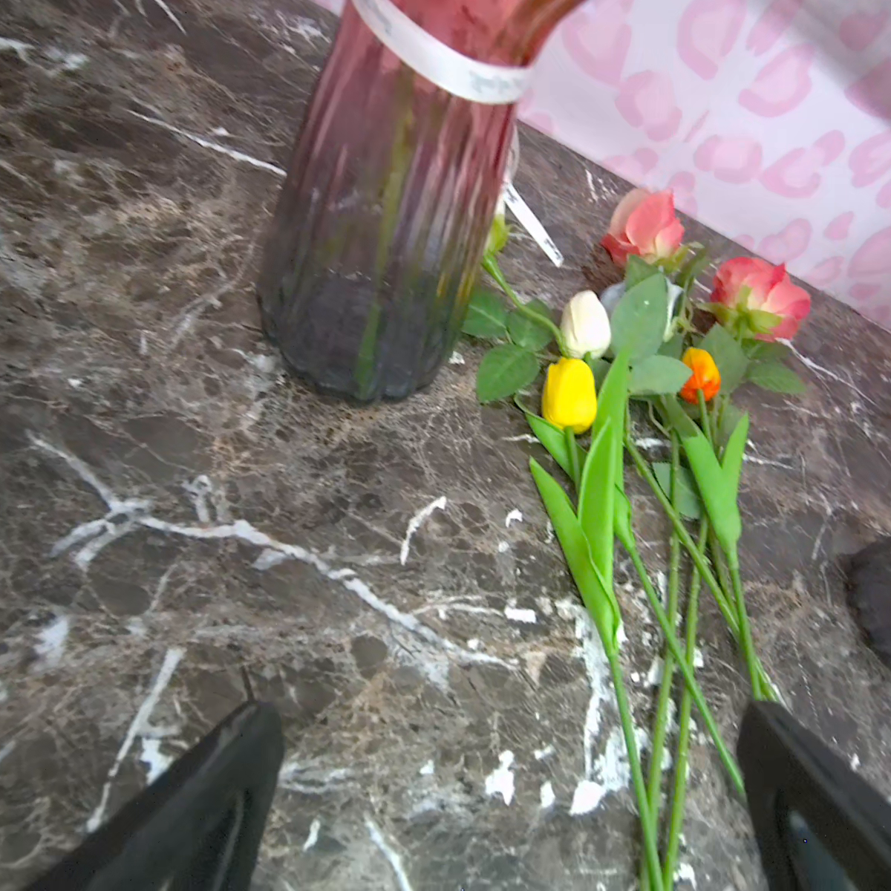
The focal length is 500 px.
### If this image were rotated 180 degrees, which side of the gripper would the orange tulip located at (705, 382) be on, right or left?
left

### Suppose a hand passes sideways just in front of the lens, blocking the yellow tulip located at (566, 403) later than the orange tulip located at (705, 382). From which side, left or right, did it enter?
right

